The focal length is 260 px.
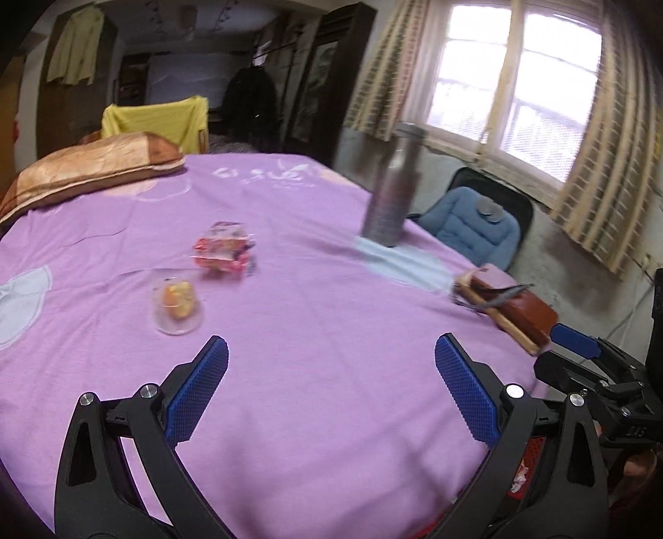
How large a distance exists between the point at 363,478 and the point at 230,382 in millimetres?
126

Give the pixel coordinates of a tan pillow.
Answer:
(91, 169)

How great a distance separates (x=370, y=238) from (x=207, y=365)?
0.370 metres

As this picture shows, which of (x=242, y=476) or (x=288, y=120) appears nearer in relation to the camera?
(x=242, y=476)

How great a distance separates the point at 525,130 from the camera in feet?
2.598

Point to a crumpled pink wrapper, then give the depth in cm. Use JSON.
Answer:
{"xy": [224, 252], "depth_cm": 26.6}

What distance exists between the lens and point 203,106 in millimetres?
997

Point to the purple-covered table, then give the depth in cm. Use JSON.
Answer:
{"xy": [315, 332], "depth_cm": 24.5}

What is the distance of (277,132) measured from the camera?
2.287 meters

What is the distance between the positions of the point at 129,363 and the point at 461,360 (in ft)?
0.791

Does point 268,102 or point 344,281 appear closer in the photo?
point 344,281

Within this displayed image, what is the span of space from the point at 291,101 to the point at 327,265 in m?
2.252

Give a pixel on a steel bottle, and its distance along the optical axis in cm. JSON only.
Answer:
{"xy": [392, 198], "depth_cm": 39.1}

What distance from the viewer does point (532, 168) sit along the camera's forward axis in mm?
802

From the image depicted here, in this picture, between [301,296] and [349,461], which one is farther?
[301,296]

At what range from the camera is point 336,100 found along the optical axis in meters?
1.570

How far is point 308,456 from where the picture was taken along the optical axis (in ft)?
0.462

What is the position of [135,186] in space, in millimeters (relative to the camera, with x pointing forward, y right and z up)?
(446, -463, 184)

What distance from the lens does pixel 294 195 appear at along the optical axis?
54.2 cm

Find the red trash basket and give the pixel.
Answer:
(533,450)

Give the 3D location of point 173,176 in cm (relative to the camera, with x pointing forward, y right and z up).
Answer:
(53.0, -40.3, 22.4)

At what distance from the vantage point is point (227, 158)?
0.700 metres
